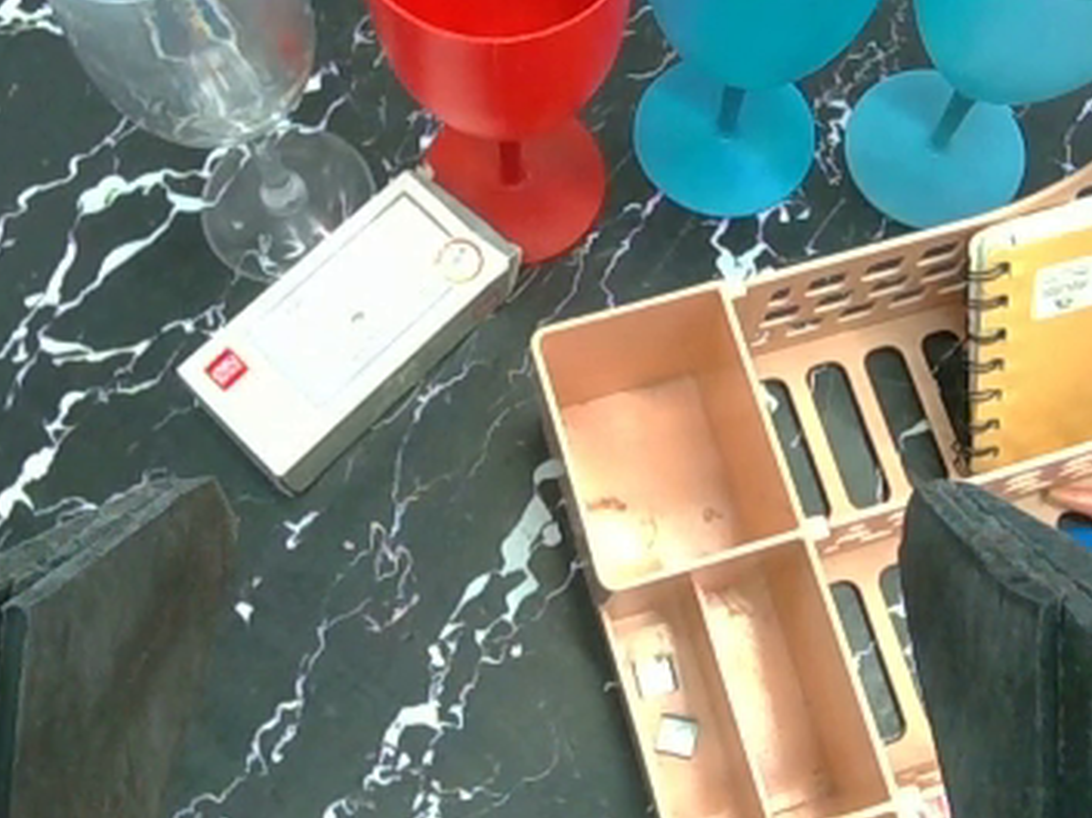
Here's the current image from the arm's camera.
In the real world, how wide is the small white box near x=319, y=356? Answer in cm. Return JSON. -> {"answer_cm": 6.0}
What depth would a depth sensor at the camera report for the notebook? Answer in cm. Return JSON. -> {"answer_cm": 40.5}
Give the true size of the small white box near x=319, y=356 along its longest axis. Answer in cm. Return JSON. -> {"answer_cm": 11.4}
i need the depth for the small white box near x=319, y=356
Answer in cm. Return JSON. -> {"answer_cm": 42.7}
